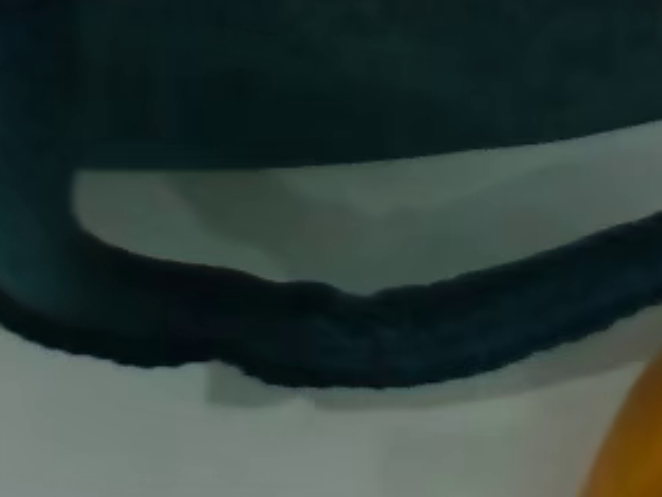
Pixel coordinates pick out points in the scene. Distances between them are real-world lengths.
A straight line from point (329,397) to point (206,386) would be 2.0 cm long.
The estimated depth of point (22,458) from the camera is 21.7 cm.
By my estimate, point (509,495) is 22.2 cm from the camera.
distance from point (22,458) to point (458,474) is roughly 6.9 cm
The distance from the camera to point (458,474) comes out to 22.4 cm.
